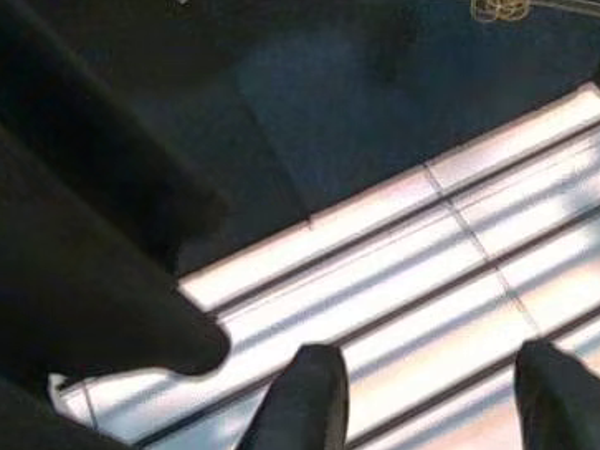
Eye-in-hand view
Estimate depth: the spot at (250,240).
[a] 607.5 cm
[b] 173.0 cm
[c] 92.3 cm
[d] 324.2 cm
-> [c]
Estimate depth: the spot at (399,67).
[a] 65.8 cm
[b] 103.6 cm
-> [b]
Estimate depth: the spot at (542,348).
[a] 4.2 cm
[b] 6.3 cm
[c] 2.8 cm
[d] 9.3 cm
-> [d]
